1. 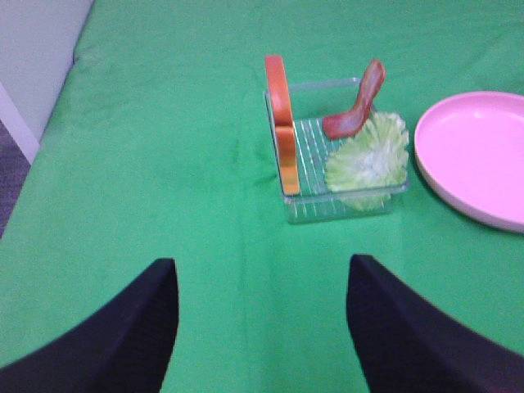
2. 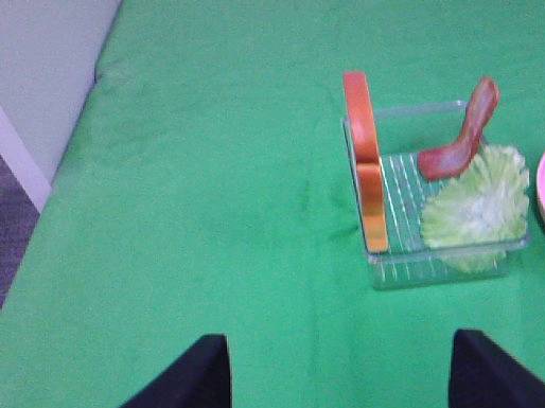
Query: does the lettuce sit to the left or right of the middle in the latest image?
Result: Right.
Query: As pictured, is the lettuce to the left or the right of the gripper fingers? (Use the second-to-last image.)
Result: Right.
